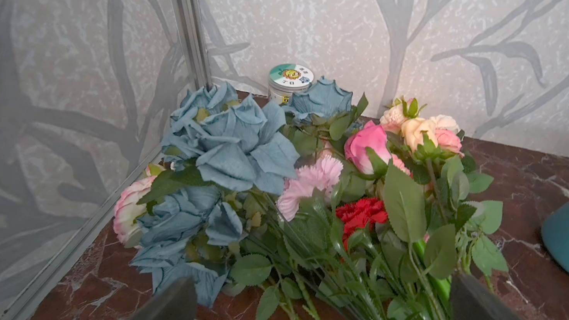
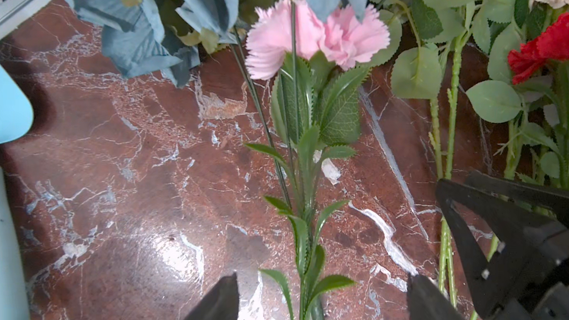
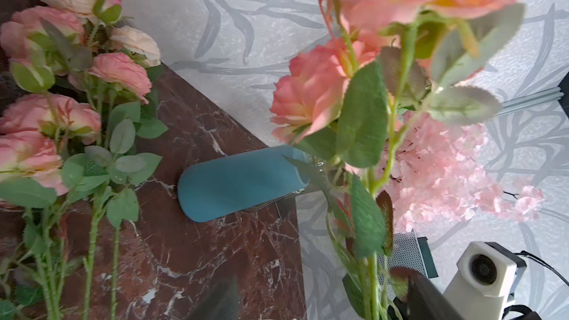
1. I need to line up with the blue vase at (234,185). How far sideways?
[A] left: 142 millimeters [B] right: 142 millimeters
[A] left: 142 millimeters
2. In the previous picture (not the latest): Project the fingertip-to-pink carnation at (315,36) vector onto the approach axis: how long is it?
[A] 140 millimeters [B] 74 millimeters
[B] 74 millimeters
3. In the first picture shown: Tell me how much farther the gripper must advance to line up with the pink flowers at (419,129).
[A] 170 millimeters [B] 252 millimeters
[B] 252 millimeters
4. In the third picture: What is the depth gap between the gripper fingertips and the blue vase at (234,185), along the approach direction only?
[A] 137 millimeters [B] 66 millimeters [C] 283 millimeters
[C] 283 millimeters
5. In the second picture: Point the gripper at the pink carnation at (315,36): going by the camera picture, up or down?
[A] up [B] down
[A] up
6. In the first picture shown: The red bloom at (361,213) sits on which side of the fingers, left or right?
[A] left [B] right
[B] right
